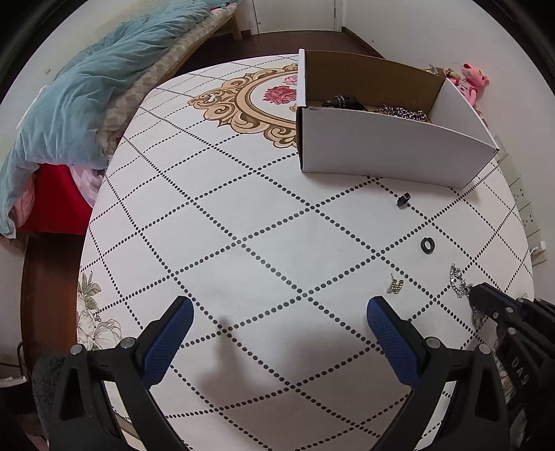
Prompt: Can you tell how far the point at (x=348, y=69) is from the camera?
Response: ~17.0 cm

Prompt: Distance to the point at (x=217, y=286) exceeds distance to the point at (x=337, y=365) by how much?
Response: ~2.8 cm

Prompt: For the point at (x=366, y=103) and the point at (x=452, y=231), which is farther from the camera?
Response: the point at (x=366, y=103)

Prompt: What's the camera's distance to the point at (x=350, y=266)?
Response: ~14.8 cm

